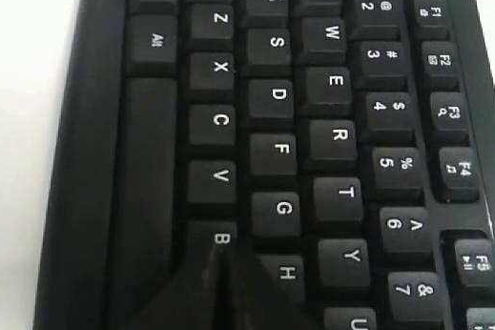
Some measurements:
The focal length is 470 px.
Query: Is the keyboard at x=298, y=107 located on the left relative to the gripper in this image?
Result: Nope
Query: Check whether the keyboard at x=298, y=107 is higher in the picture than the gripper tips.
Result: Yep.
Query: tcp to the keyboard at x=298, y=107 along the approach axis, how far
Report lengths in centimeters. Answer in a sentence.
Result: In the gripper's forward direction, the gap from the tips to the keyboard at x=298, y=107 measures 4.8 centimeters.
